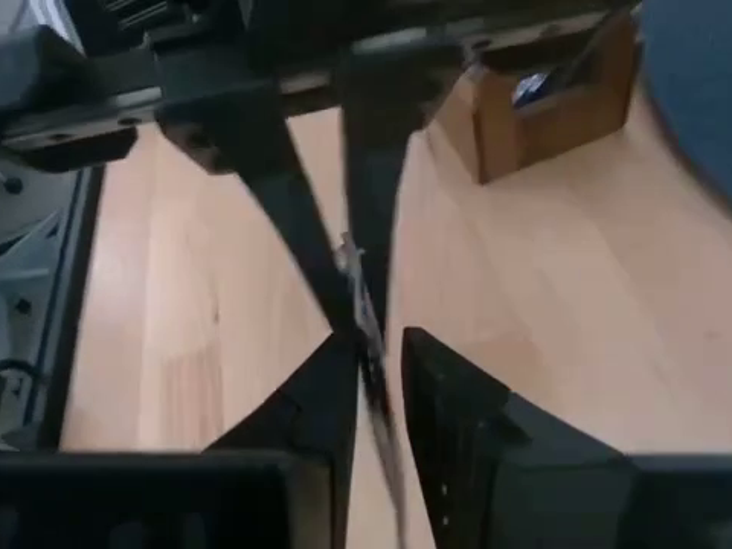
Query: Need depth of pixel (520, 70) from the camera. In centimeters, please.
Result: 17.0 centimeters.
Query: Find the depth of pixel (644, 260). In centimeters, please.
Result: 21.7 centimeters.
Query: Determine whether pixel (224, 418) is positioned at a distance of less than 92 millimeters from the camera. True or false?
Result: False.
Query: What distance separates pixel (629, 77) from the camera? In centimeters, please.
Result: 23.9 centimeters.
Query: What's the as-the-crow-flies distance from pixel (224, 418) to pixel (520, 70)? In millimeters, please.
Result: 189 millimeters.
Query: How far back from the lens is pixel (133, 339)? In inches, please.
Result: 10.6 inches.
